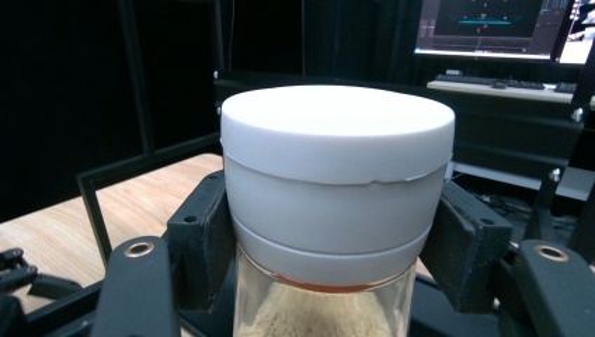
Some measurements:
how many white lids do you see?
Just one.
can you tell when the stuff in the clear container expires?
No, I can't tell the expiry date from this photo.
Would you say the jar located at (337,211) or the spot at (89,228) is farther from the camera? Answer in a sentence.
Between the jar located at (337,211) and the spot at (89,228), the one lying at greater depth is the spot at (89,228).
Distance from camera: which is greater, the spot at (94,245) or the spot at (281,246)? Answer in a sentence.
Comparing the spot at (281,246) and the spot at (94,245), the more distant object is the spot at (94,245).
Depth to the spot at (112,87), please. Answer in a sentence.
The spot at (112,87) has a depth from the camera of 108.0 cm.
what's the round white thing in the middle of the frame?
It's the lid on a clear container.
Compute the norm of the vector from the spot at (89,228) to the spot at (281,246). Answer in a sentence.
The distance from the spot at (89,228) to the spot at (281,246) is 46.7 cm.
